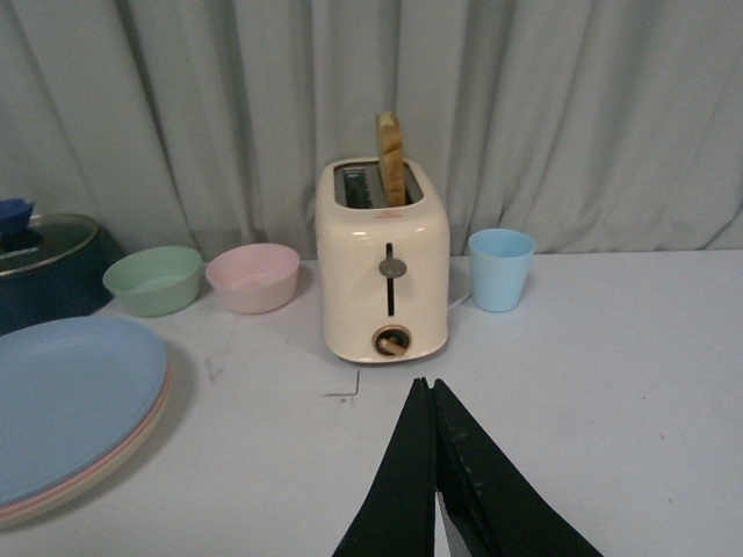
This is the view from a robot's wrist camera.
Along the camera's viewing axis, the pink bowl is 63.6 cm out.
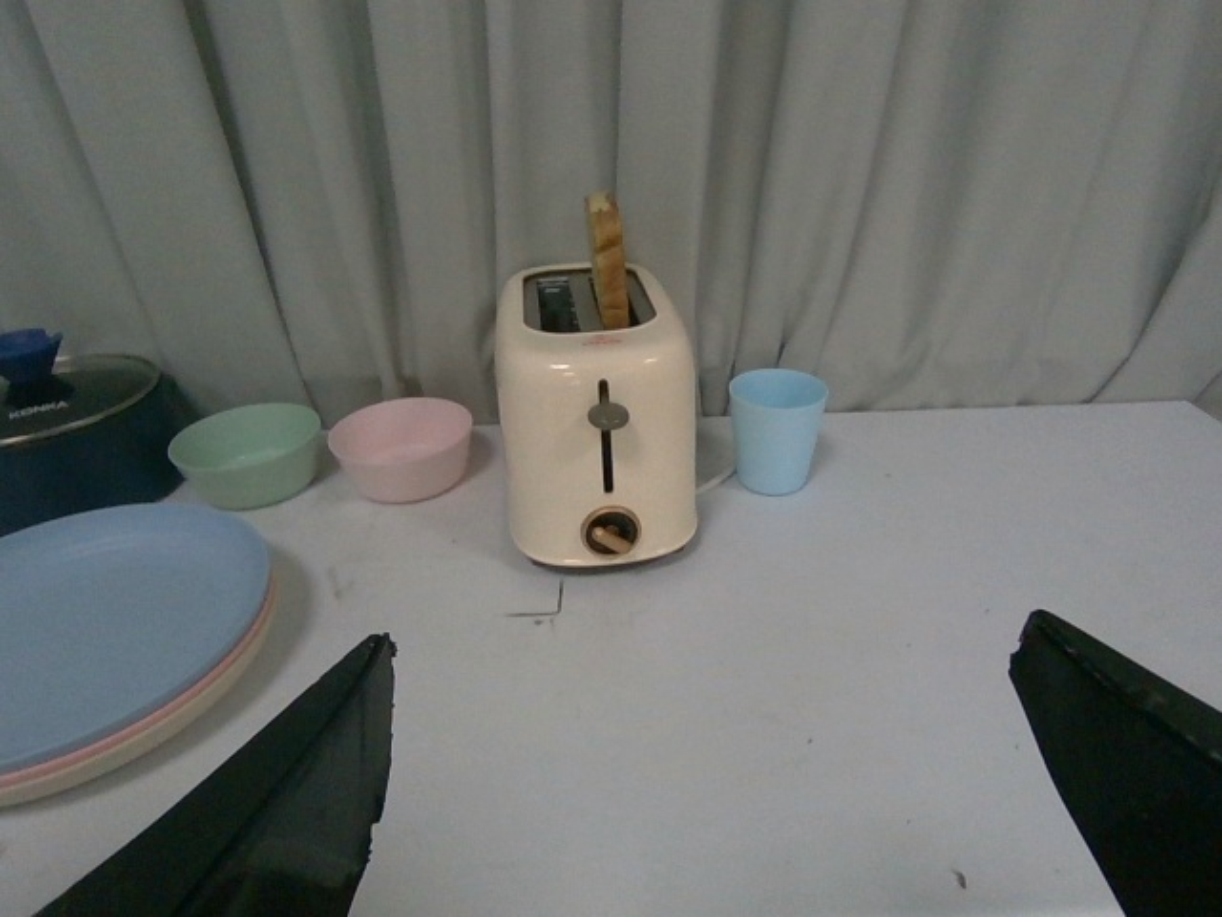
Along the camera's viewing axis, the blue plate is 50.5 cm out.
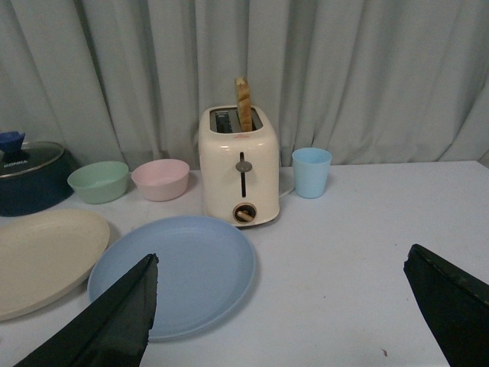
Along the camera's viewing axis, the plate near <208, 263> is 46.0 cm out.
